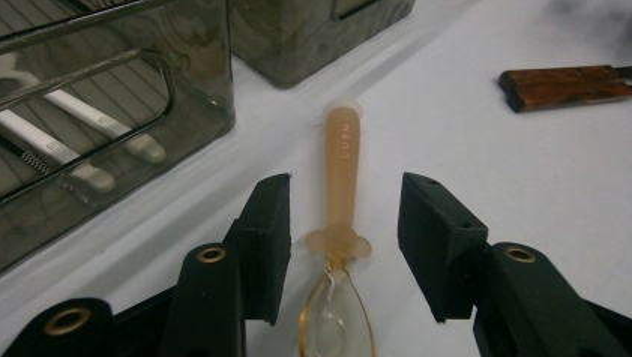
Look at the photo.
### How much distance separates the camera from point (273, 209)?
8.2 centimeters

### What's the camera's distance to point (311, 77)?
20.3 centimeters

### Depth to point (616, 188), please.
18.5 centimeters

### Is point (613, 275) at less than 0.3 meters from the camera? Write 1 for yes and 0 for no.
1

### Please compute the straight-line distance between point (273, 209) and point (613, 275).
17.2 centimeters

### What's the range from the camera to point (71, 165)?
11.1 centimeters

